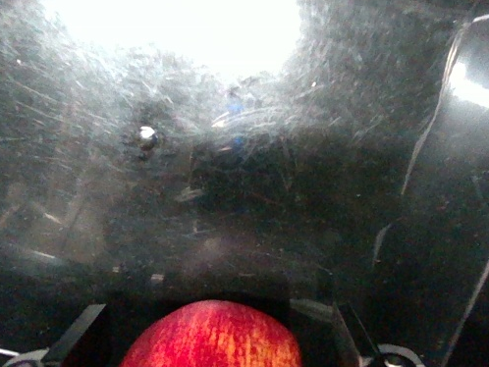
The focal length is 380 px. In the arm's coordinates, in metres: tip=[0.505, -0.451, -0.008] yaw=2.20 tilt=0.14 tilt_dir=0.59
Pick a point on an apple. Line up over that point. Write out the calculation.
Apple: pixel (215, 349)
Going straight down, the gripper lands at: (223, 311)
Error right in the image ≈ 0.001 m
Error up in the image ≈ 0.014 m (measured parallel to the ground, though from here the point appears below the landing spot)
Image right, in the arm's axes = (cos(yaw), sin(yaw)) = (cos(2.20), sin(2.20)) = (-0.589, 0.808)
Image up, in the arm's axes = (-sin(yaw), cos(yaw)) = (-0.808, -0.589)
Move = error right * image right + error up * image up = 0.001 * (-0.589, 0.808) + 0.014 * (-0.808, -0.589) = (-0.012, -0.007) m
New position = tip + move = (0.505, -0.451) + (-0.012, -0.007) = (0.493, -0.458) m
Length of the move = sqrt((-0.012)^2 + (-0.007)^2) = 0.014 m
Already lined up (within 0.02 m)? 0.014 < 0.02, so yes
